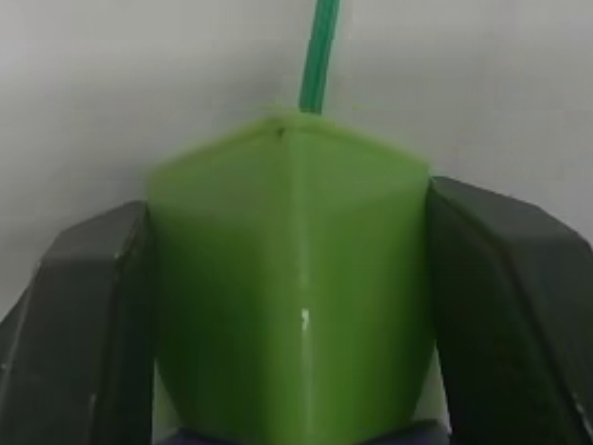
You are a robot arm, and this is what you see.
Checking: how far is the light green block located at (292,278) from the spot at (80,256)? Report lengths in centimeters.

1.9

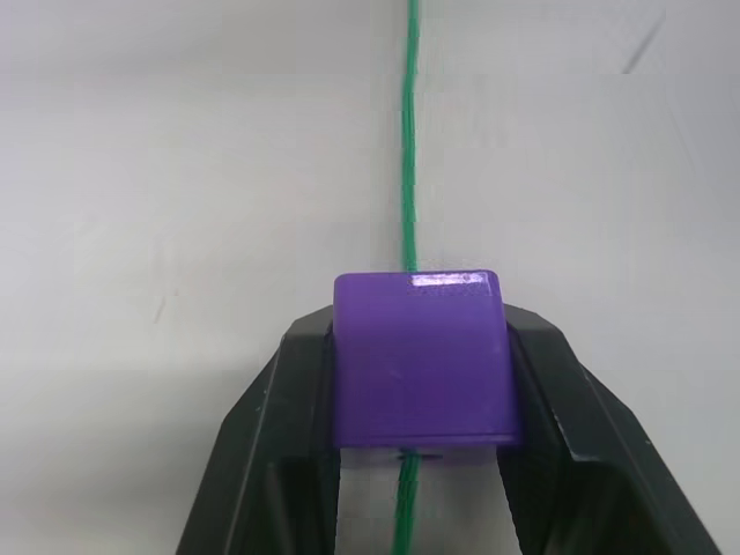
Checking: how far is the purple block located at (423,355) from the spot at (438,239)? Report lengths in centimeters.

4.6

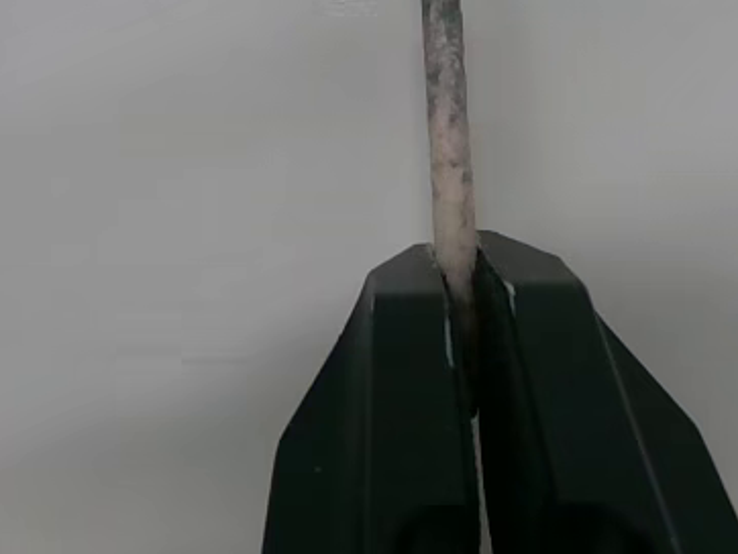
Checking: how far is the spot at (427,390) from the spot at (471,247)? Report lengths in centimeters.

2.7

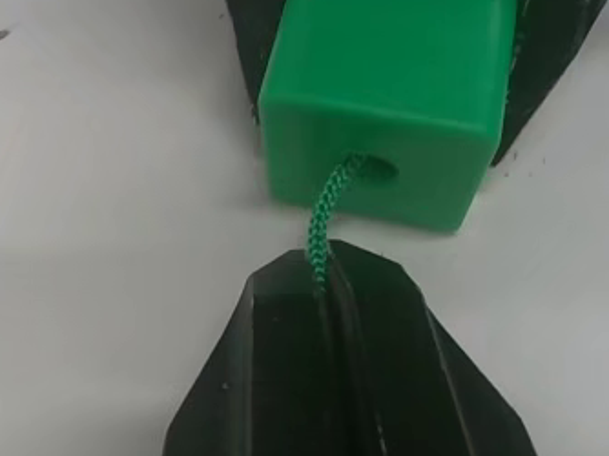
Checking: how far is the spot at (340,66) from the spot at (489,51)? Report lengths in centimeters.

1.8

